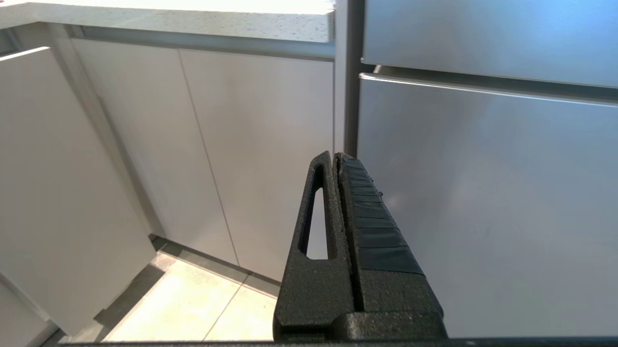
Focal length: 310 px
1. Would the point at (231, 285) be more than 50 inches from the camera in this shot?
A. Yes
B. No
B
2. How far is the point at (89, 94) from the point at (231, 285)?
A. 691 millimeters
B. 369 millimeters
A
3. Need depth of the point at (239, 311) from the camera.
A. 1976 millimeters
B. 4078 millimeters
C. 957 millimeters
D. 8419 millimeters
C
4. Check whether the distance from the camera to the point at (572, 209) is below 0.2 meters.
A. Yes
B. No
B
